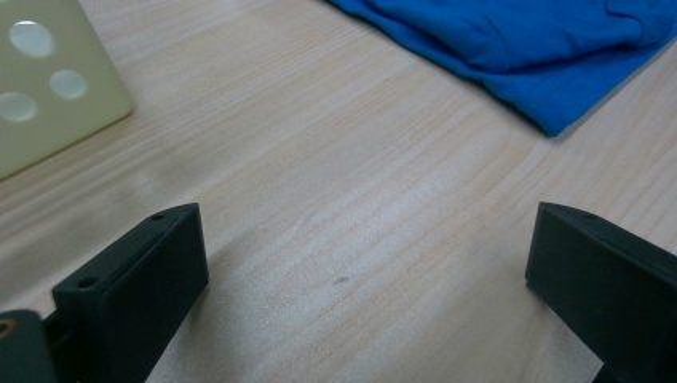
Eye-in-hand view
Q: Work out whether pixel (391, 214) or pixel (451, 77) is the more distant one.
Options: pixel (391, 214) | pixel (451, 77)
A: pixel (451, 77)
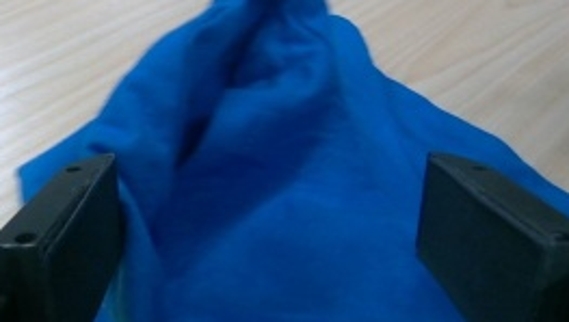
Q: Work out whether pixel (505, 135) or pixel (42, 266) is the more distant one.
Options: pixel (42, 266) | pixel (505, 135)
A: pixel (505, 135)
